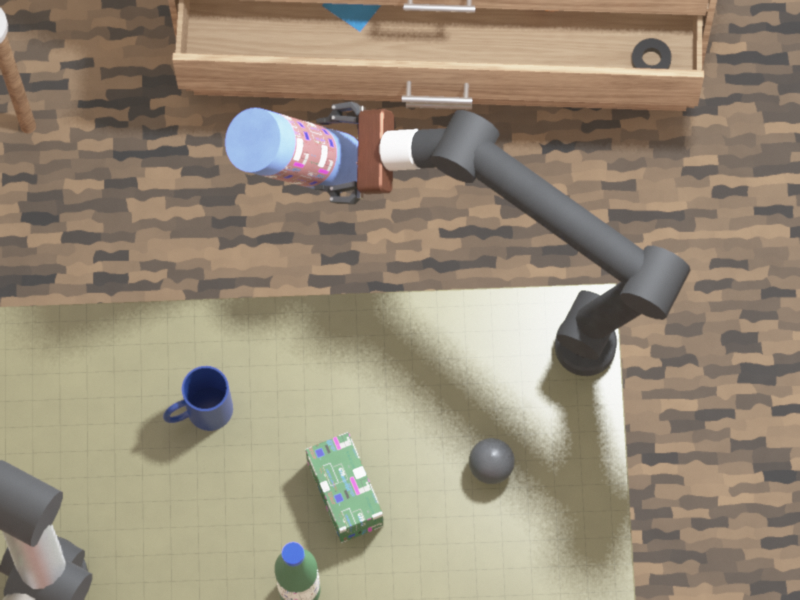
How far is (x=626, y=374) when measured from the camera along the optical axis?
18.370 ft

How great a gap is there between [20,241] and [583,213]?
162.3 centimetres

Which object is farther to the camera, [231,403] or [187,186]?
[187,186]

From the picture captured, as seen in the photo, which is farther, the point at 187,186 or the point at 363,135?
the point at 187,186

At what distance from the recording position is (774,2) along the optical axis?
5809mm

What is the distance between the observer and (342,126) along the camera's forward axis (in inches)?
226.18

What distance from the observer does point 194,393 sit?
15.470 ft

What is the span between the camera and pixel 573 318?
4.61 m

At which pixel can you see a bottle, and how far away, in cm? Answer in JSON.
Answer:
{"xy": [297, 574], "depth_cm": 446.2}

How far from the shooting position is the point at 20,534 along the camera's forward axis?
4218mm

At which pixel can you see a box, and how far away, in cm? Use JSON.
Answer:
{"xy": [344, 487], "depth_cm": 460.0}

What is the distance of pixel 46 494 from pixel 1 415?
519 mm

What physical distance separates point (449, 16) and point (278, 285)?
0.57 metres

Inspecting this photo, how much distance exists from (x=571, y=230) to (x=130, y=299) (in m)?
1.49

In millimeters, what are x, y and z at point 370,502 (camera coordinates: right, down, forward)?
(-42, 289, 4593)

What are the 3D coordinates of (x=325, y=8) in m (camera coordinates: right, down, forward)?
(-0.127, -0.496, 5.485)

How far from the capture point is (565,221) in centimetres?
434.3

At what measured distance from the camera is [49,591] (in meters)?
4.31
